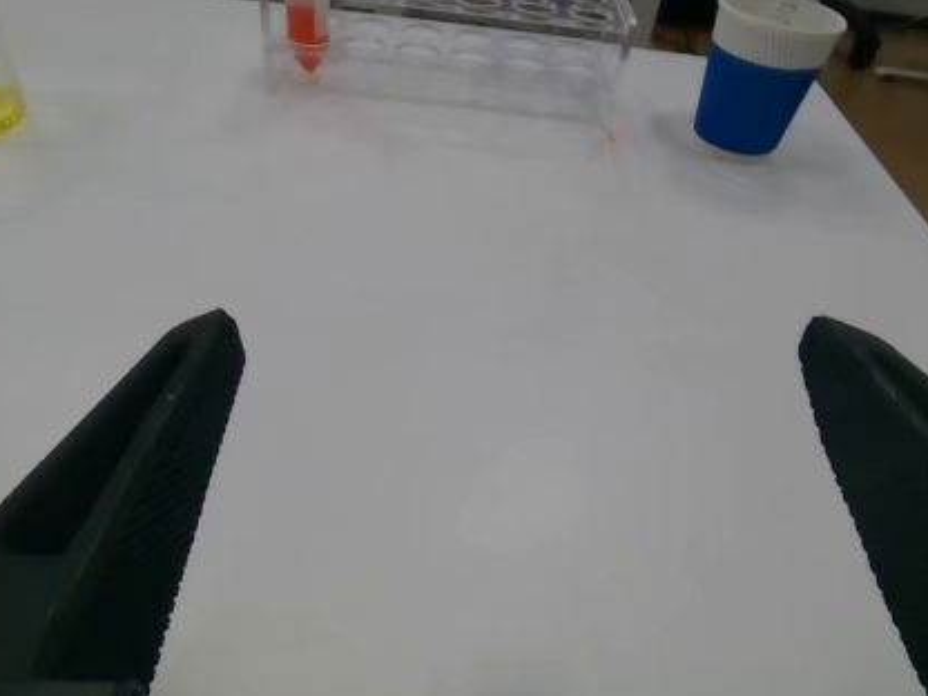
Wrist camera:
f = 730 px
<question>What's the depth of the blue-and-white paper cup in this frame?</question>
<answer>approximately 42.8 cm</answer>
<question>What does the blue-and-white paper cup measure across?</question>
<answer>approximately 6.3 cm</answer>
